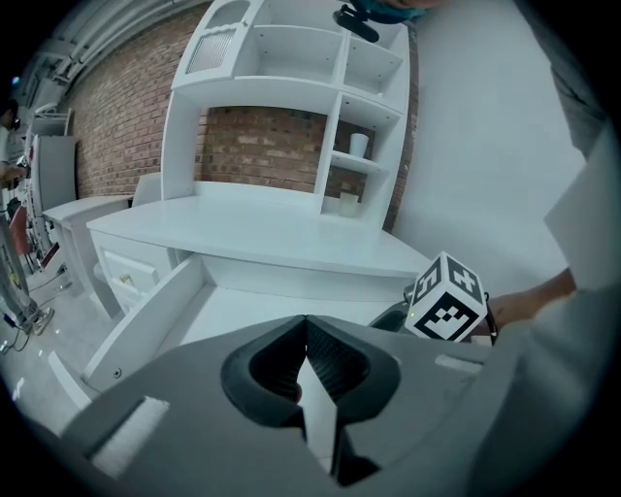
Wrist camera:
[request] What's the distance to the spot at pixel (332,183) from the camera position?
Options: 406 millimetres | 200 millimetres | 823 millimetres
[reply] 823 millimetres
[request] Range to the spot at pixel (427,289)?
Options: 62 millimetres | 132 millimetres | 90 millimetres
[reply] 132 millimetres
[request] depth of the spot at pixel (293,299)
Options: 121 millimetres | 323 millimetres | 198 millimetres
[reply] 323 millimetres
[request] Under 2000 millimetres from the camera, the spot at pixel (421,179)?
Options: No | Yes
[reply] Yes
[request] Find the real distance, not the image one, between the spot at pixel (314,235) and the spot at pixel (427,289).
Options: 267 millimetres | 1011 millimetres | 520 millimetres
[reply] 267 millimetres
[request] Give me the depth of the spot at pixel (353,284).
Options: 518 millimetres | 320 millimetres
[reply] 320 millimetres
